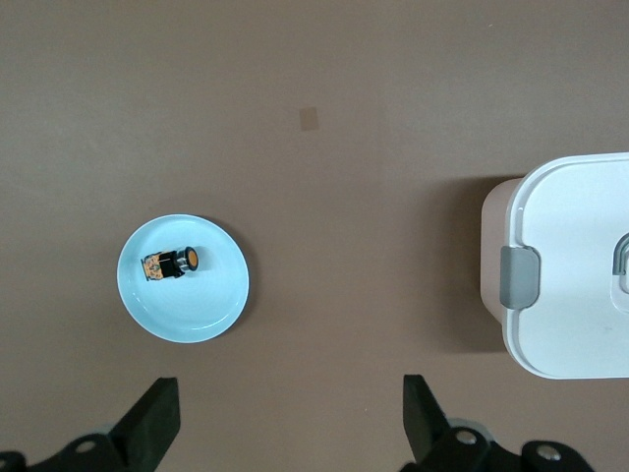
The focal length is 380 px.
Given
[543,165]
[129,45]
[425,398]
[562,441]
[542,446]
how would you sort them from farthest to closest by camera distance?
[562,441] → [129,45] → [543,165] → [425,398] → [542,446]

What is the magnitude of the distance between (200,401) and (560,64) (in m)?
0.697

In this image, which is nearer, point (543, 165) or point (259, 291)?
point (543, 165)

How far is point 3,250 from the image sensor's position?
21.62 inches

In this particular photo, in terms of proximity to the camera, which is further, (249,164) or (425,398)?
(249,164)

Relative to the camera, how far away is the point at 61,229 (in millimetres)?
543

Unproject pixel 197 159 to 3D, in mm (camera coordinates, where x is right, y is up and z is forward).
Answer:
(-166, 111, 525)

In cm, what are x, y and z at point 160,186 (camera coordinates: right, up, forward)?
(-22.0, 7.5, 53.1)

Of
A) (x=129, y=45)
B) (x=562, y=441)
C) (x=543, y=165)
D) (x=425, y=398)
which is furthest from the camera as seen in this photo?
(x=562, y=441)

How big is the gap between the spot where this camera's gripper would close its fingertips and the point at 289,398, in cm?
45.0

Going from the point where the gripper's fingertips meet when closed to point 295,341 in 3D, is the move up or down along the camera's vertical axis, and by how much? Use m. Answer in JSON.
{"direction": "down", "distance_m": 0.087}

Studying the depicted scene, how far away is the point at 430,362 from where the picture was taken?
56.4 centimetres

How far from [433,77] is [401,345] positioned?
37.8 centimetres

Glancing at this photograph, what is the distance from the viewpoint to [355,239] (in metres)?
0.538

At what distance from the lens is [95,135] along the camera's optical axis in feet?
1.713

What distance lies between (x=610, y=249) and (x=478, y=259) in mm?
171

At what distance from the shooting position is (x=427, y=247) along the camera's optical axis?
538 mm

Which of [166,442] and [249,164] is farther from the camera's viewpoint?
[249,164]

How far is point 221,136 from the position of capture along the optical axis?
0.519 m

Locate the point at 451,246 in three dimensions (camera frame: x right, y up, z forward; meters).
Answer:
(0.189, -0.009, 0.537)

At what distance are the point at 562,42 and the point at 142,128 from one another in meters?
0.572

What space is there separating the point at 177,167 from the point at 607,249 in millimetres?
522

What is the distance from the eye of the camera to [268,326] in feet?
1.835

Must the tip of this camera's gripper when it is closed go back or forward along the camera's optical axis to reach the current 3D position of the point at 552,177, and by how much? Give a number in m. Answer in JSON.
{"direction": "forward", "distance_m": 0.206}

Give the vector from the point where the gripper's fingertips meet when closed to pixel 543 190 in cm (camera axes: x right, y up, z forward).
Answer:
(23.2, 11.1, 20.8)

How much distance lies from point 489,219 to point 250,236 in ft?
1.035

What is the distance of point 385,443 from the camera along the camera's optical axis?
585 mm
